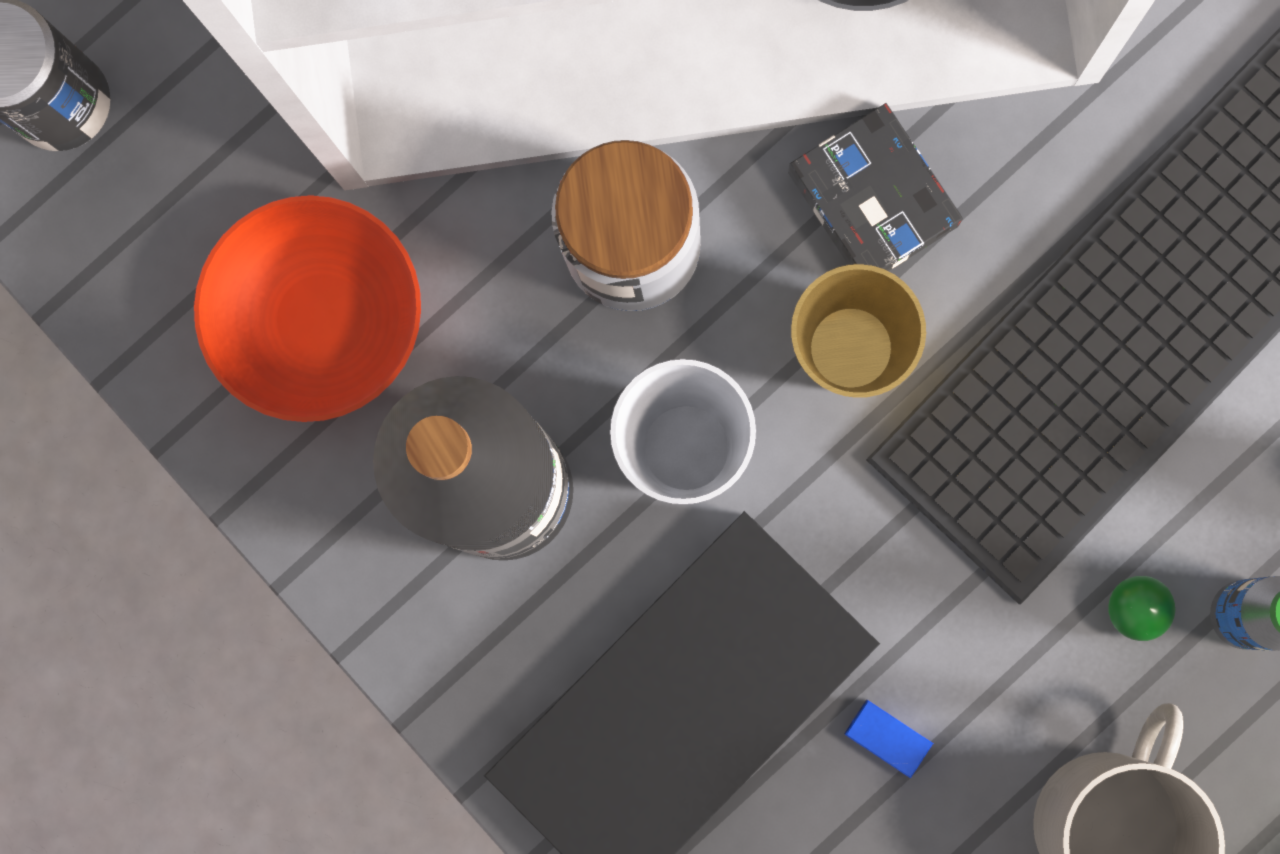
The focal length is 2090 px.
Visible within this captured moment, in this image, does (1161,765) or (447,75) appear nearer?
(1161,765)

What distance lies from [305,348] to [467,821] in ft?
3.17

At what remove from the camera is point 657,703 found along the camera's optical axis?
126.4cm

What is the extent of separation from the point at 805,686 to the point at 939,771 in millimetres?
105

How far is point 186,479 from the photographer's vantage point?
132.5cm

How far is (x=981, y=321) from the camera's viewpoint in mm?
1315

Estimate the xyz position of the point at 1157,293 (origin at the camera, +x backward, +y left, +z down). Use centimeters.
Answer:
(-129.9, -32.2, -8.3)

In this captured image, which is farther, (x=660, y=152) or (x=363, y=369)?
(x=363, y=369)

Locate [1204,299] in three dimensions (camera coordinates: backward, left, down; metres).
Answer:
(-1.297, -0.351, -0.079)

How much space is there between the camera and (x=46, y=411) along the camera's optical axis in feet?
7.33

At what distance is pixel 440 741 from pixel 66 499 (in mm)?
1048

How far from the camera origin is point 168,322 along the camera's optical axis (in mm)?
1336

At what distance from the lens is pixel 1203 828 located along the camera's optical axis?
3.948ft

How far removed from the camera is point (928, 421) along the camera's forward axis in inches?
50.92

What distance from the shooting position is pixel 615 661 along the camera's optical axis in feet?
4.16

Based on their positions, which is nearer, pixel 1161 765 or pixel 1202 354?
pixel 1161 765

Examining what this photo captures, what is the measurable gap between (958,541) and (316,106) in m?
0.47
